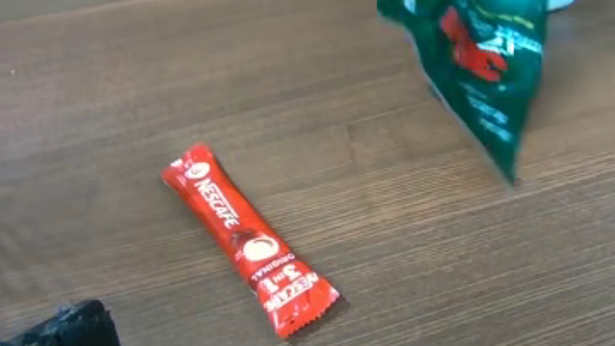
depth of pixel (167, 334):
293 millimeters
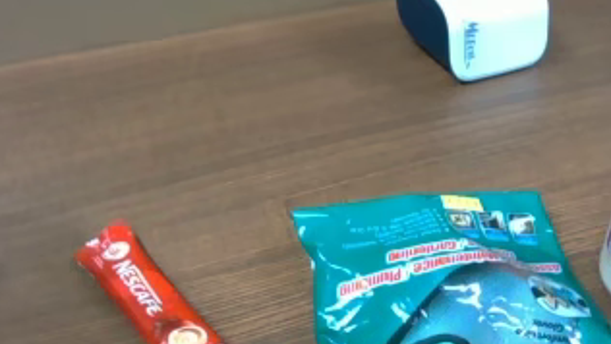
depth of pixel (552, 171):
390 millimeters
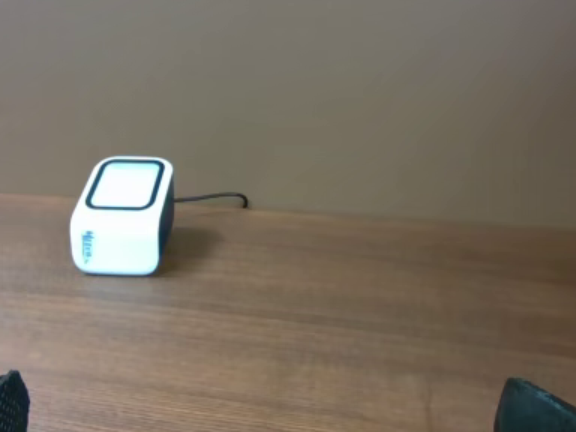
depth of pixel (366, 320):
440 millimeters
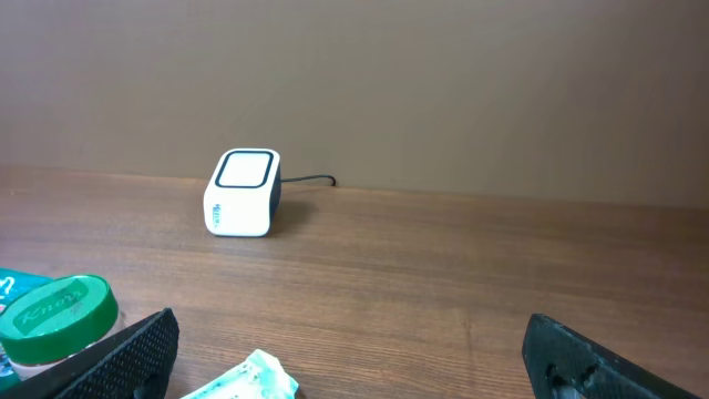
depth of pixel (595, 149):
571 millimeters
